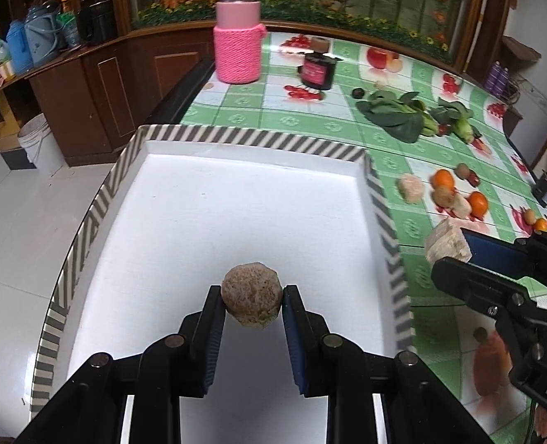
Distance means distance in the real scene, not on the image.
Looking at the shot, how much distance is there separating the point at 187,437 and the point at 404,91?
651mm

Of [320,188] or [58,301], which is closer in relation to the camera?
[58,301]

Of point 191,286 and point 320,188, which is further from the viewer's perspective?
point 320,188

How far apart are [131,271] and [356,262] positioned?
17.9cm

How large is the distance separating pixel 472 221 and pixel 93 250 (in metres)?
0.39

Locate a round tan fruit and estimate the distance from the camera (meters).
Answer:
[252, 301], 0.108 meters

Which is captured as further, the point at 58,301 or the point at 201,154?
the point at 201,154

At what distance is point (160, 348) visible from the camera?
6.9 centimetres

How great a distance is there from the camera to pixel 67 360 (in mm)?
108

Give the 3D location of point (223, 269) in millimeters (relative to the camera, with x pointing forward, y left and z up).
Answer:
(183, 36, -35)

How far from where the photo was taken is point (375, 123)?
1.115 ft

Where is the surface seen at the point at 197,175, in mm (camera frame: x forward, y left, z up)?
(237, 73, 45)

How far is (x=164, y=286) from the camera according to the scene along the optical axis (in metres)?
0.17

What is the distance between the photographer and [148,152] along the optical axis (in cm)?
23.3

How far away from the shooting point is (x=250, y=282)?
0.368 feet

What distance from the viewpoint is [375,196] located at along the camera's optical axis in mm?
214

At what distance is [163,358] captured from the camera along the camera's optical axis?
0.07 m

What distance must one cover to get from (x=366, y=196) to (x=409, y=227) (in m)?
0.06

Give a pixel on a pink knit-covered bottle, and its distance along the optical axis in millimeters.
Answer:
(238, 48), 323 millimeters

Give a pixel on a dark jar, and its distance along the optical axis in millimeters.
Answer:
(319, 73), 367 millimeters
